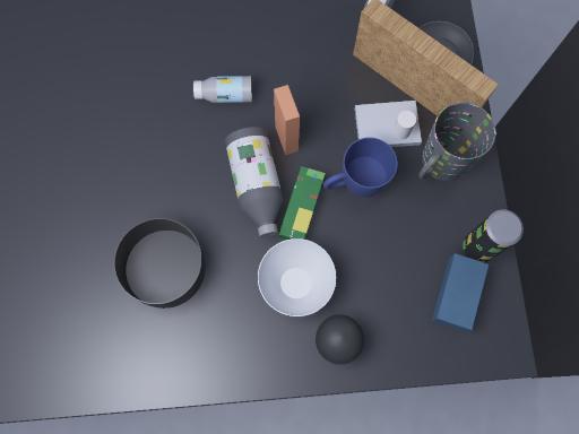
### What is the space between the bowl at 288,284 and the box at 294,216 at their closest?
about 1.9 centimeters

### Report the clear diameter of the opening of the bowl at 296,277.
about 11.5 centimeters

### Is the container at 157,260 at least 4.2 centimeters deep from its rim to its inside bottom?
yes

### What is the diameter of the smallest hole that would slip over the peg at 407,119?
about 3.0 centimeters

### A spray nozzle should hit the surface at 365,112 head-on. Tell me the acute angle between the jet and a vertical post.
about 0 degrees

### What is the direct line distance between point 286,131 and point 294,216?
about 13.7 centimeters

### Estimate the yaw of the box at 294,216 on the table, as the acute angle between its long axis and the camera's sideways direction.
about 73 degrees

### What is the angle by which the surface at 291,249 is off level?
about 61 degrees

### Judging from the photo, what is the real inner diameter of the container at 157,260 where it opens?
about 12.8 centimeters

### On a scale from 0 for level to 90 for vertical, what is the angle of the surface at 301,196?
about 0 degrees

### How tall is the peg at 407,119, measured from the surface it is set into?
about 5.0 centimeters

